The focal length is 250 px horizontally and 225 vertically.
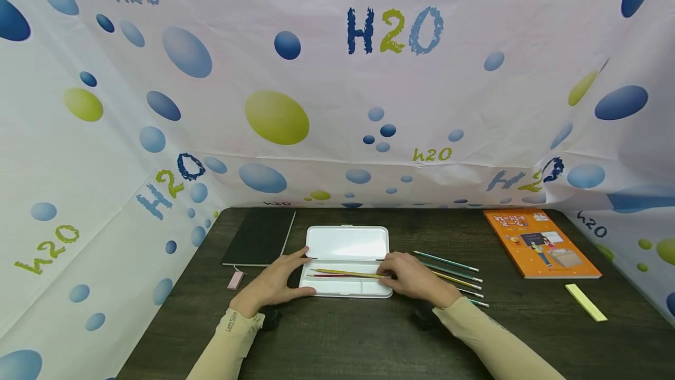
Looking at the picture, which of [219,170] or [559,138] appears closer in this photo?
[559,138]

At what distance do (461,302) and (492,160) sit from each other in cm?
30.2

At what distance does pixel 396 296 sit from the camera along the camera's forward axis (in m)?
0.524

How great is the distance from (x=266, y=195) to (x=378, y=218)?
32.9 centimetres

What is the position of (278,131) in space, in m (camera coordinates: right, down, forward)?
(-0.119, -0.127, 0.492)

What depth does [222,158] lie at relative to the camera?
0.591 metres

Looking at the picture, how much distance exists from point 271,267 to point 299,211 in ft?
0.863

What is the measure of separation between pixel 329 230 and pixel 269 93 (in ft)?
1.204

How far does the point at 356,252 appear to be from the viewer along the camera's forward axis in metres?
0.594

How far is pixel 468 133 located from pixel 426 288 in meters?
0.323

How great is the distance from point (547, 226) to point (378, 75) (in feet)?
2.033

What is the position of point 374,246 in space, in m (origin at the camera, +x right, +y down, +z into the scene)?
(0.086, 0.152, 0.596)

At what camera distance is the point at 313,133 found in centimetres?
48.3

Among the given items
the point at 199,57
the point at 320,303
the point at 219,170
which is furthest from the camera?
the point at 219,170

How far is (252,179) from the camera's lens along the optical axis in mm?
641

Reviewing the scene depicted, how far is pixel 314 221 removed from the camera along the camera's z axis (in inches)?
28.32

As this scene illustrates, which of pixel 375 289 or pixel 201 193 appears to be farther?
pixel 201 193

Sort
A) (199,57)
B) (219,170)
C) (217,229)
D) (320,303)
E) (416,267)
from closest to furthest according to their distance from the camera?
(199,57) → (416,267) → (320,303) → (219,170) → (217,229)

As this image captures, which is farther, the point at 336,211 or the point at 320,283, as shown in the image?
the point at 336,211

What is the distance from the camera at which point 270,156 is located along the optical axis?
553mm

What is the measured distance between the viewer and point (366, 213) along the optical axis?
2.437 ft

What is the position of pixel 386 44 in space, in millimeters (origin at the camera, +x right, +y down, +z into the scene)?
(70, -232, 359)

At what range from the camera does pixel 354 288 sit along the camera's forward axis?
0.539m
